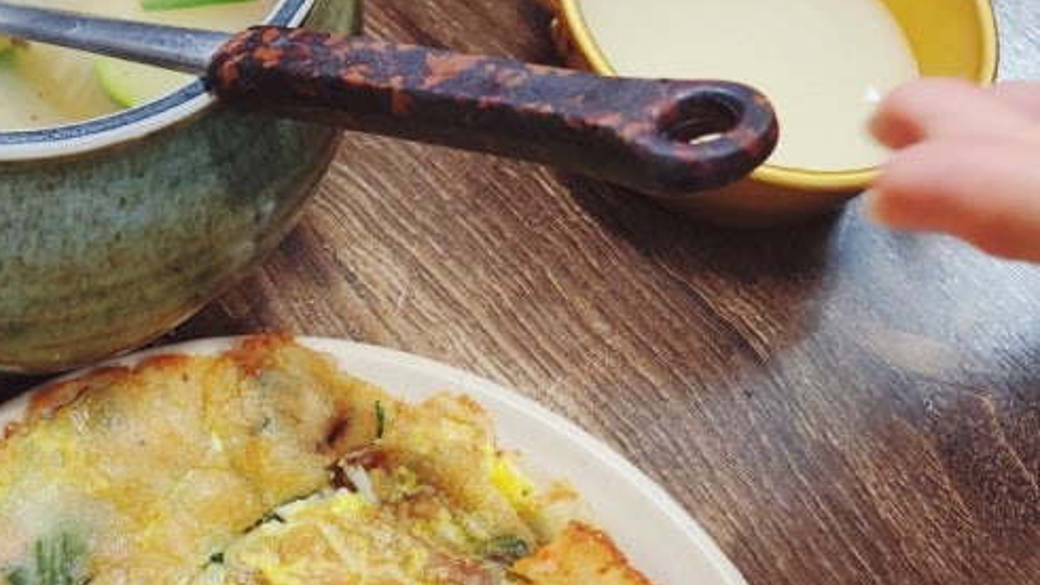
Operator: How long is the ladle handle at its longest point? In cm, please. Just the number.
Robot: 12
